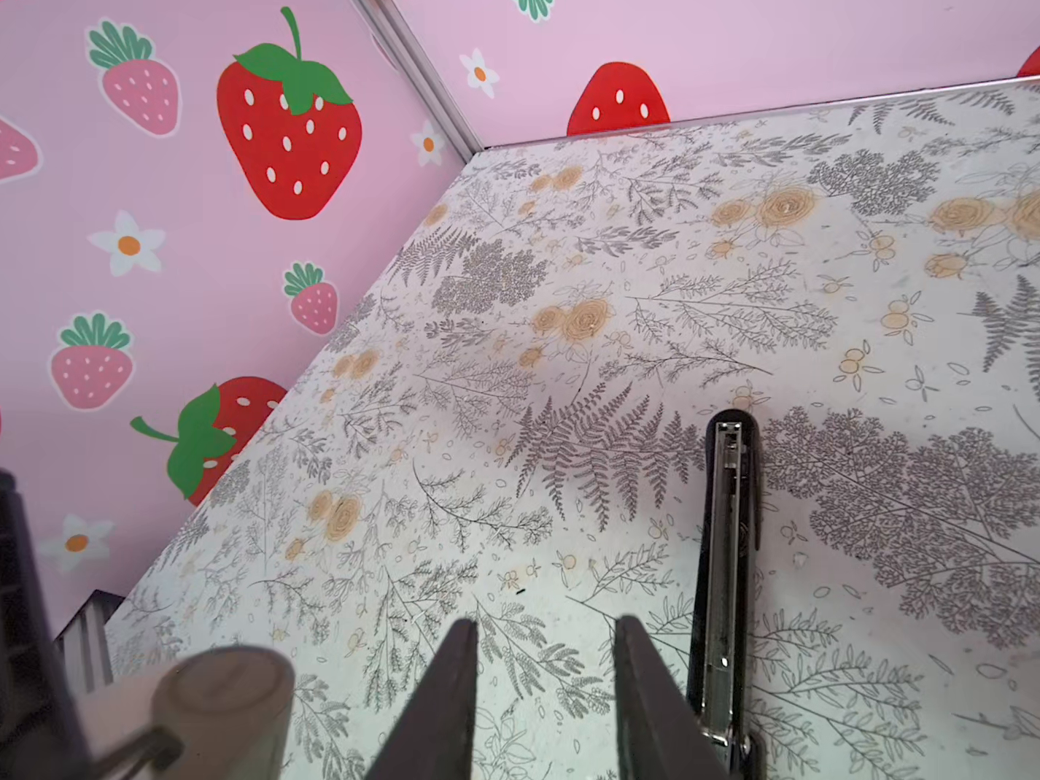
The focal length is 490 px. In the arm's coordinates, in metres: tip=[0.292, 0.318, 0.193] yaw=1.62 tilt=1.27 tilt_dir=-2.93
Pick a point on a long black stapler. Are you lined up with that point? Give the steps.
Long black stapler: at (725, 570)
Going straight down, the gripper lands at: (739, 766)
Offset right in the picture ≈ 0.018 m (as if seen from straight overhead; perspective puts the point's pixel left of the landing spot)
Offset up in the picture ≈ 0.065 m
Picture right, in the arm's axes = (cos(yaw), sin(yaw)) = (cos(1.62), sin(1.62)) = (-0.049, 0.999)
Picture up, in the arm's axes = (-sin(yaw), cos(yaw)) = (-0.999, -0.049)
Move = offset right × picture right + offset up × picture up = 0.018 × (-0.049, 0.999) + 0.065 × (-0.999, -0.049) = (-0.066, 0.015) m
New position = tip + move = (0.292, 0.318) + (-0.066, 0.015) = (0.226, 0.333) m
Length of the move = √((-0.066)² + 0.015²) = 0.068 m
Lined up (within 0.02 m)? 0.068 ≥ 0.02, so no
